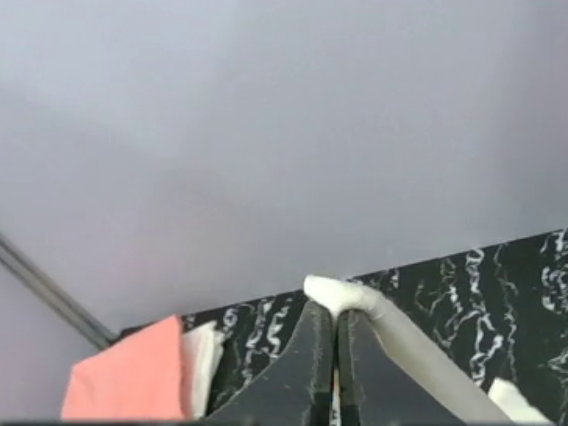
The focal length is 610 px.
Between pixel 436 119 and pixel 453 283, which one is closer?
pixel 436 119

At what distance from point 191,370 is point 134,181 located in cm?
31.8

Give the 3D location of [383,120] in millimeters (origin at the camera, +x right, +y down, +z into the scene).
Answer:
(133, -122, 813)

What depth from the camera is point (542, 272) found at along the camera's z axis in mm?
848

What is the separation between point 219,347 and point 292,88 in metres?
0.482

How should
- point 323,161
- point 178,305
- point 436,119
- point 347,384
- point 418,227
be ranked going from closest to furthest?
1. point 347,384
2. point 436,119
3. point 323,161
4. point 418,227
5. point 178,305

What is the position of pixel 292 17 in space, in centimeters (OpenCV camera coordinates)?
(1.1, -23.0, 73.5)

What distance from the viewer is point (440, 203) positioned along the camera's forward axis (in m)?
0.895

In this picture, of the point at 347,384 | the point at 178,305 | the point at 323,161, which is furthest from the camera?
the point at 178,305

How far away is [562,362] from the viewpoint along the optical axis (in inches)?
28.88

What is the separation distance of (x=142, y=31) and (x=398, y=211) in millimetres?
433

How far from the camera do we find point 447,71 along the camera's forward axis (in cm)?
74.7

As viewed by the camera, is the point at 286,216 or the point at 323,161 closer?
the point at 323,161

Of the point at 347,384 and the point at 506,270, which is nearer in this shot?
the point at 347,384

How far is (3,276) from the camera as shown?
110.8cm

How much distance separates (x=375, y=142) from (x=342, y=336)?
0.740m

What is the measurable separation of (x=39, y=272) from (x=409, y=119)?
73.7cm

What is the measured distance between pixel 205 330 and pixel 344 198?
356mm

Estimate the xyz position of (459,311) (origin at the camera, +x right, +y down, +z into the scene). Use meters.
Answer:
(0.257, 0.144, 0.871)

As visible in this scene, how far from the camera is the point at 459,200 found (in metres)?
0.885

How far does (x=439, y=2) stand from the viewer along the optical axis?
2.266 ft

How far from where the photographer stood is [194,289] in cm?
112.7

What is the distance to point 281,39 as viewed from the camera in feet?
2.482
